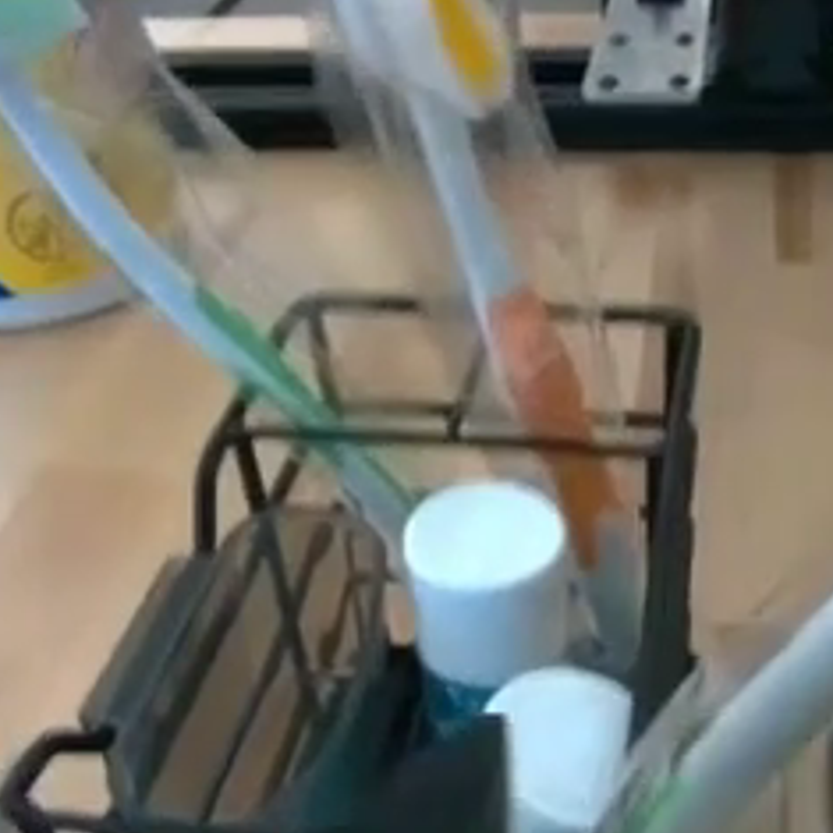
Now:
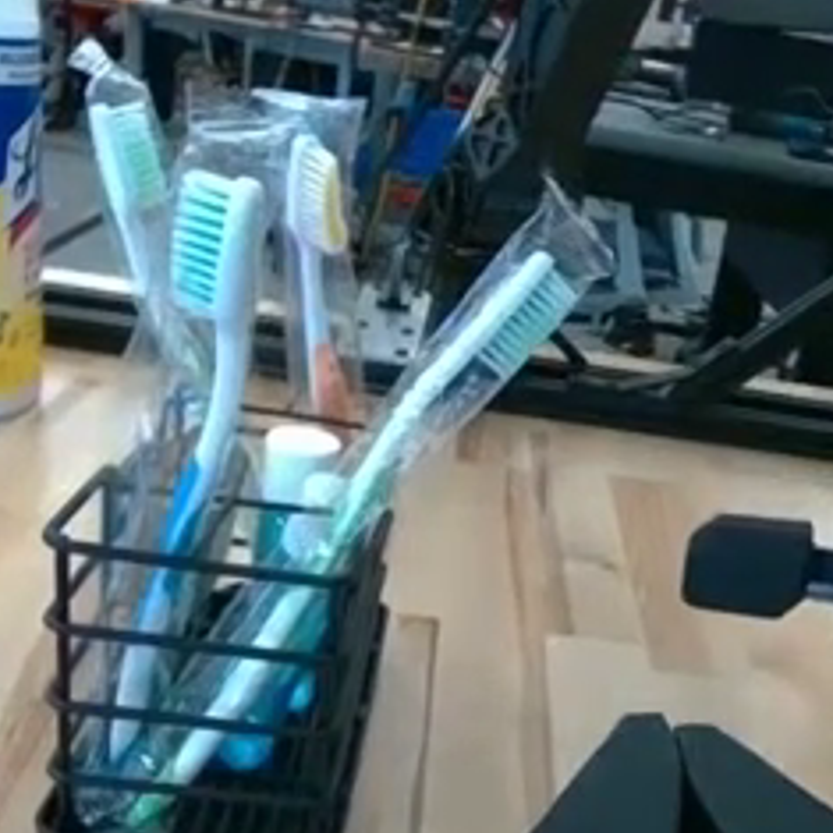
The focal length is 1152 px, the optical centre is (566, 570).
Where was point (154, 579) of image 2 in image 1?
out of view
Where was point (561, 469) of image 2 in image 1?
out of view
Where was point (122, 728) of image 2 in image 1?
out of view
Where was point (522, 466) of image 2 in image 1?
out of view
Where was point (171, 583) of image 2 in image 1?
out of view
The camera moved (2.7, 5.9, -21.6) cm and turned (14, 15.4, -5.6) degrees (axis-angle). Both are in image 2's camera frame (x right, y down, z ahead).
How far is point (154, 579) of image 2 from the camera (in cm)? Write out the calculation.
Same point in image 1: out of view, so can't triangulate
Estimated depth ≈ 28.5 cm
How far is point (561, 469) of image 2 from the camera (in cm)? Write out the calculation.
Same point in image 1: out of view, so can't triangulate
Estimated depth ≈ 68.1 cm
